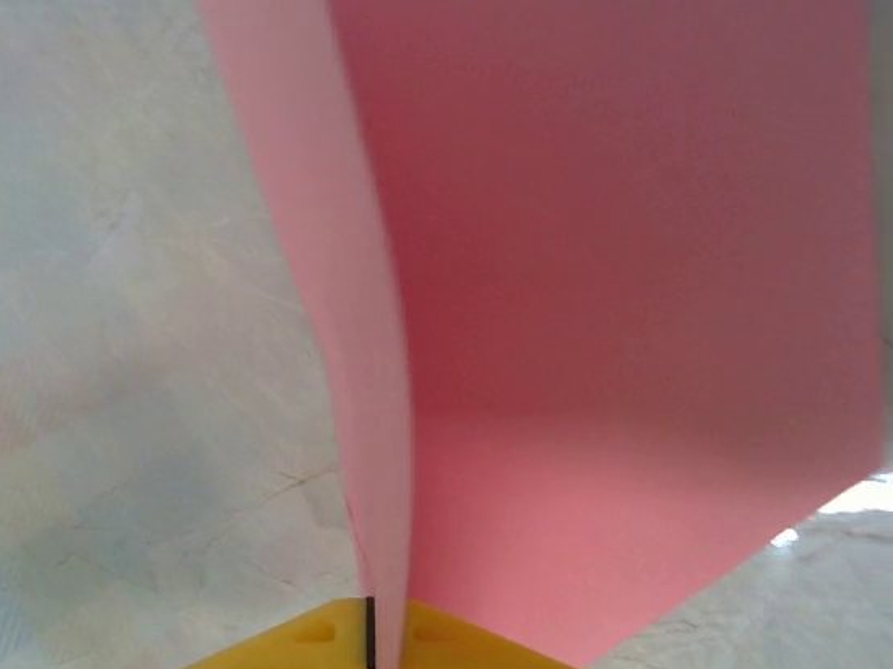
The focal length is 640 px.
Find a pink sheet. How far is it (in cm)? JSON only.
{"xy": [621, 202], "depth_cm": 9.0}
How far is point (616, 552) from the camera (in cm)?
11.3
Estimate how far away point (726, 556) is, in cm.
10.2
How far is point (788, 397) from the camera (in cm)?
8.7
